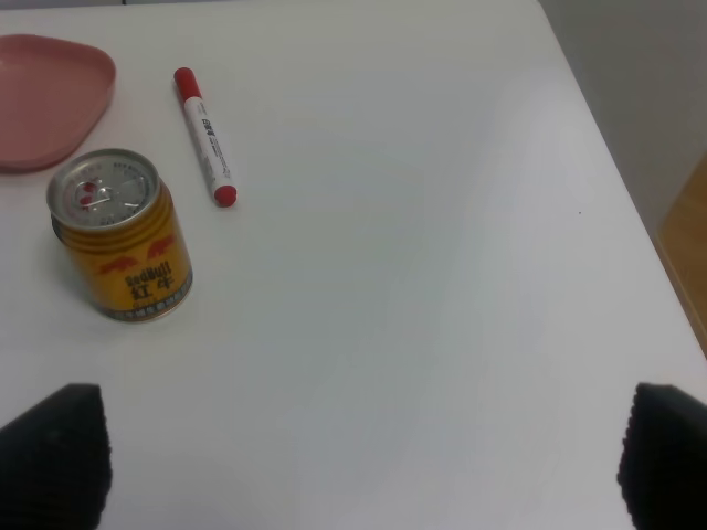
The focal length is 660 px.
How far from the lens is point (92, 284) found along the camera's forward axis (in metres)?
0.39

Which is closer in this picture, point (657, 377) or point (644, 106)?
point (657, 377)

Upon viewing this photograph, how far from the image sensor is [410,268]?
0.45 m

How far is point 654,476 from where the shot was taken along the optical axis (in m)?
0.11

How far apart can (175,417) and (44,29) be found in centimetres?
40.7

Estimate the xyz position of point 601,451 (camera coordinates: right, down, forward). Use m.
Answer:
(0.141, 0.102, 0.377)

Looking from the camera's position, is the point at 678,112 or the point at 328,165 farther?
the point at 678,112

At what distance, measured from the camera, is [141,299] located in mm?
407

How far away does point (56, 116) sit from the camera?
52.2 cm

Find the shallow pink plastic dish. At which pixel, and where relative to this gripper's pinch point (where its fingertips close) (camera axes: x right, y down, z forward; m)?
(44, 99), offset (-0.247, -0.165, 0.413)

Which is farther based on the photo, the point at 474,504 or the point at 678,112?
the point at 678,112

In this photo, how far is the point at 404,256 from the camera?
45.9cm

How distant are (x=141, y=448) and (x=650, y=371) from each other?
0.30m

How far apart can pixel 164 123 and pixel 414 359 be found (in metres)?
0.28

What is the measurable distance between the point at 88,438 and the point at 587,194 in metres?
0.45

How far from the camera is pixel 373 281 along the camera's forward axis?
17.55 inches

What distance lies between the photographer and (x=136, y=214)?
0.36 m

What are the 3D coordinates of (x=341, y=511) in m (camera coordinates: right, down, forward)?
(-0.005, 0.129, 0.355)
